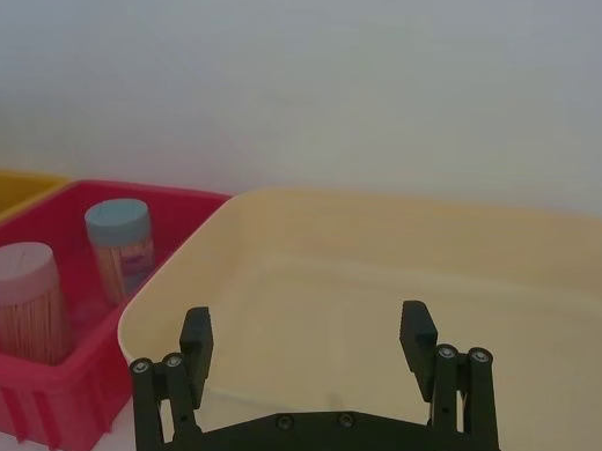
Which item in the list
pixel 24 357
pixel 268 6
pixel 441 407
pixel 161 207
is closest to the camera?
pixel 441 407

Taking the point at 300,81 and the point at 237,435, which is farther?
the point at 300,81

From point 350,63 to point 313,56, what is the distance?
3.1 cm

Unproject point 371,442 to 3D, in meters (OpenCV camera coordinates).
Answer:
(0.016, 0.049, 0.104)

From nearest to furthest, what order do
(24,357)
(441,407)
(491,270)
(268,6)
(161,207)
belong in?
(441,407) → (24,357) → (268,6) → (491,270) → (161,207)

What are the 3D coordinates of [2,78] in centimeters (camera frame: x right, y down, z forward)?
(-30.6, -15.1, 45.0)

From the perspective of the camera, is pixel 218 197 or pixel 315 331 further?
pixel 218 197

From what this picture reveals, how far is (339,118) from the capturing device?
0.394 meters

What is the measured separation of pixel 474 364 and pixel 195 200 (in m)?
0.332

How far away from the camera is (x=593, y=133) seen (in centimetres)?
35.2

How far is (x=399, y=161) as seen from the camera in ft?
1.305

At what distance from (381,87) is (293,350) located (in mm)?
222

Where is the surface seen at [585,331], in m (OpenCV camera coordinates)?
(0.220, 0.082, 0.358)

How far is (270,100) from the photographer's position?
401 mm

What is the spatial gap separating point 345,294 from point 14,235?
289mm

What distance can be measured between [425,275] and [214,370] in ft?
0.669

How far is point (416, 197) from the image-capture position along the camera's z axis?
400 millimetres

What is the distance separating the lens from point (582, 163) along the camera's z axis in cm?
36.2

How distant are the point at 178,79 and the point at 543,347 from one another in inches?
14.81

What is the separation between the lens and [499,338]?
0.353m

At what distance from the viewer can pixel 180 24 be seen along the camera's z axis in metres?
0.389

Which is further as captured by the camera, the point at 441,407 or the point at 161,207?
the point at 161,207

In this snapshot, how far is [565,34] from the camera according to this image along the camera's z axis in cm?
32.9
